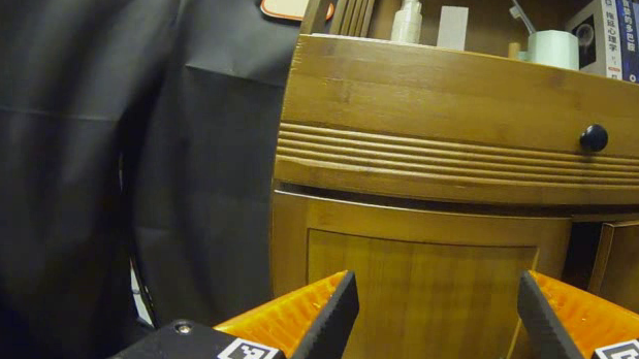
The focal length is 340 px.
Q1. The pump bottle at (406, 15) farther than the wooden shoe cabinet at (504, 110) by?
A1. The gap is 200 mm.

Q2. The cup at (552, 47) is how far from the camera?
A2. It's 323 mm away.

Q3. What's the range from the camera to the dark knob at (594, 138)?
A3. It's roughly 202 mm from the lens.

